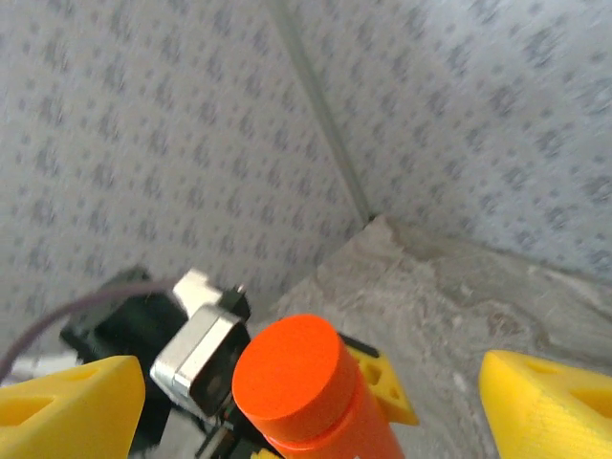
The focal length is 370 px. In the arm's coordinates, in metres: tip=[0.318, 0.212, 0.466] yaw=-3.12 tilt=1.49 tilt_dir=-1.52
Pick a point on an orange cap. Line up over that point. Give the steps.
Orange cap: at (296, 372)
Spot straight below the gripper: below the picture
Error right in the picture: about -0.022 m
Error up in the picture: about 0.036 m
Picture right, in the arm's axes = (cos(yaw), sin(yaw)) = (cos(-3.12), sin(-3.12)) = (-1.000, -0.022)
Picture up, in the arm's axes = (-sin(yaw), cos(yaw)) = (0.022, -1.000)
Move = error right * picture right + error up * picture up = -0.022 * (-1.000, -0.022) + 0.036 * (0.022, -1.000) = (0.023, -0.036) m
New position = tip + move = (0.318, 0.212) + (0.023, -0.036) = (0.341, 0.176) m
Length of the move = sqrt(0.023^2 + (-0.036)^2) = 0.043 m
Already lined up (within 0.02 m)? 0.043 >= 0.02, so no
